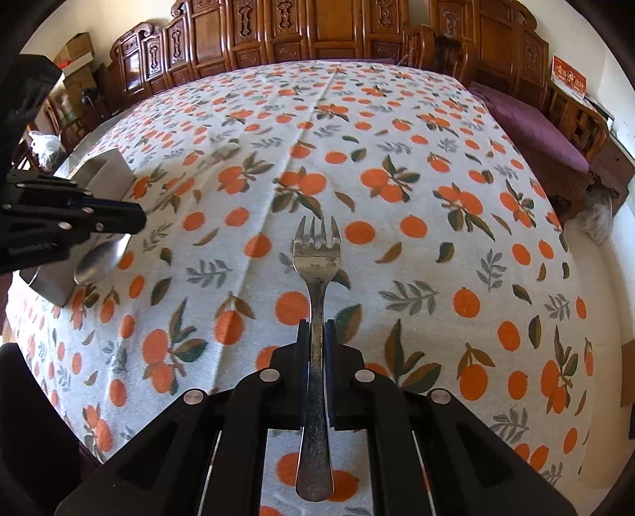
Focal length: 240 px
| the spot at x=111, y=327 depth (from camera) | 5.7 inches |
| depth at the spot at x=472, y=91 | 21.4 inches |
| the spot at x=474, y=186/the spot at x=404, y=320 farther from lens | The spot at x=474, y=186 |
